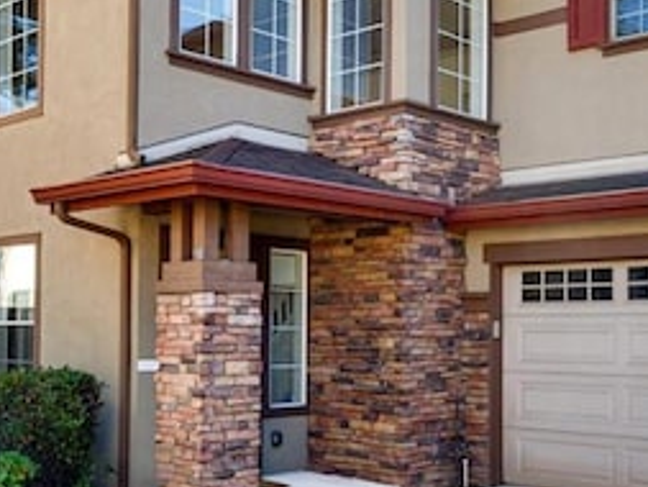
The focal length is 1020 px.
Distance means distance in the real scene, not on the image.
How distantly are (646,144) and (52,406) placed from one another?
18.5 ft

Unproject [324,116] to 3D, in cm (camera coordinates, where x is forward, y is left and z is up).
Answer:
(1008, -1, 125)

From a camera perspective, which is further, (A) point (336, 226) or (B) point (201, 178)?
(A) point (336, 226)

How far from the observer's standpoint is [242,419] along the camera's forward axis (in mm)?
7875

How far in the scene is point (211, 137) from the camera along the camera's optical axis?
9.33m

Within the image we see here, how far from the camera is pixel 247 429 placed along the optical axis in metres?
7.91

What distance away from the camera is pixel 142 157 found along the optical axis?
873 cm

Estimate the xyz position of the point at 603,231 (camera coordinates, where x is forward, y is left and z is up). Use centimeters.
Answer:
(872, -245, 9)

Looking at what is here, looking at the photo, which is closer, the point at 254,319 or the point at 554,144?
the point at 254,319

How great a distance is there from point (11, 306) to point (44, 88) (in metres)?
2.09

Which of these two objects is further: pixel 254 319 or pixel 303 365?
pixel 303 365

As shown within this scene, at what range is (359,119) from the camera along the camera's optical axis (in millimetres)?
9750

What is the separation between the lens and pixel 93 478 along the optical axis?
350 inches

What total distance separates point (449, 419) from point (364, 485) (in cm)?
99

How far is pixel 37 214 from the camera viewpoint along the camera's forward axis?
998cm

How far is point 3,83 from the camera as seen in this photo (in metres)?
10.5

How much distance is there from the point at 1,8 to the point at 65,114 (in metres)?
1.75

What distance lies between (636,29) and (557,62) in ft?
2.92

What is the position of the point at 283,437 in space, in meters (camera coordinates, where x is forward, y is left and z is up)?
(9.87, 0.35, -1.80)

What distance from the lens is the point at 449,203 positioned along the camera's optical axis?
9.48 m

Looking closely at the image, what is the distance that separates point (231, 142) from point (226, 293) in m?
1.92
